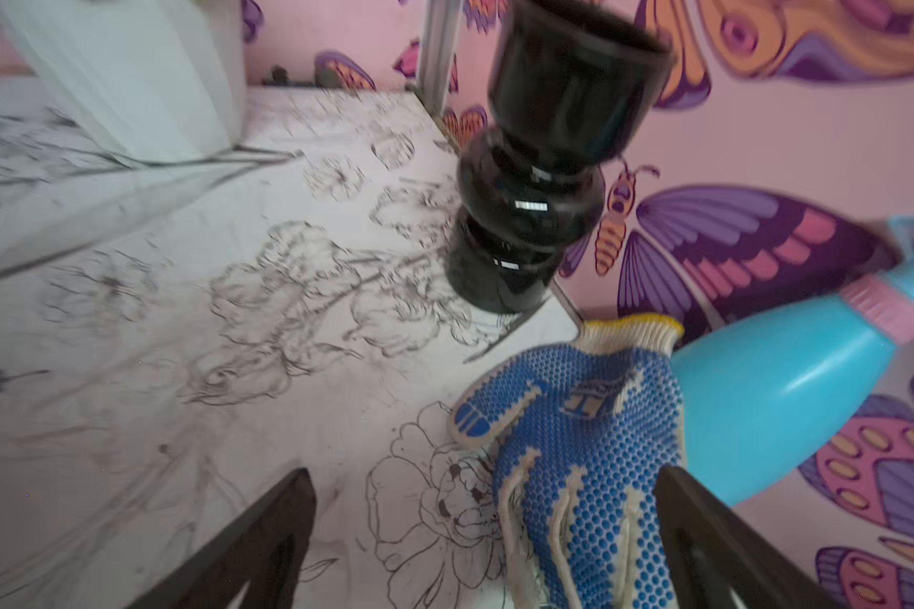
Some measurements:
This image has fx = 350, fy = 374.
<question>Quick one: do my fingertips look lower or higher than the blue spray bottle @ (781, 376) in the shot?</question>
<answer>The fingertips are lower in the shot.</answer>
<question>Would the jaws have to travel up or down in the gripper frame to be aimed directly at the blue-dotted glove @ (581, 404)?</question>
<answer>Move the gripper down.</answer>
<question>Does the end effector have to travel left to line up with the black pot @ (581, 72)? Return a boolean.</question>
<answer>False</answer>
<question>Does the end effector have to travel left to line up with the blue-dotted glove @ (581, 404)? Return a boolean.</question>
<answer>False</answer>
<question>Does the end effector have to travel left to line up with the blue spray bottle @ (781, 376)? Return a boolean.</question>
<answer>False</answer>
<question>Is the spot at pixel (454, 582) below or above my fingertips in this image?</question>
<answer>In the image, the spot at pixel (454, 582) is below the fingertips.</answer>
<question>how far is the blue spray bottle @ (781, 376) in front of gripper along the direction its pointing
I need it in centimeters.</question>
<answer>Close to 8.0 cm.</answer>
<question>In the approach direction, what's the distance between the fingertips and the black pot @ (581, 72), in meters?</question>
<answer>Roughly 0.123 m.</answer>
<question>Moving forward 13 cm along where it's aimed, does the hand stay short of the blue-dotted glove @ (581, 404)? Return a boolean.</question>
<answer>False</answer>
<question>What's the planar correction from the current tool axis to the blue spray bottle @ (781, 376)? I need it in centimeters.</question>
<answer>It's 14.8 cm to the right and 2.9 cm down.</answer>
